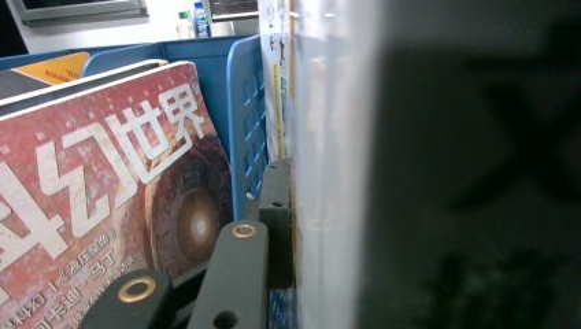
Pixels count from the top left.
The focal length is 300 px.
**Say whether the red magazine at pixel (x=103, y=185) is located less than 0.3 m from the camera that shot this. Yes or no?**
yes

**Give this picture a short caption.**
Gripper reaching between magazines

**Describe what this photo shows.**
A dark grey gripper with brass-coloured rings reaches in among magazines or books held upright in blue plastic holders. On the left is a reddish magazine cover with large white Chinese characters and a glowing round shape, while a dark, blurry cover fills the right side. A pale wall and a bottle with a blue label can be seen in the background.

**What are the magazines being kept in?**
They are standing in blue plastic holders or baskets with openings in the sides.

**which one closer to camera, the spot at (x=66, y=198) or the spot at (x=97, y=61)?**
the spot at (x=66, y=198)

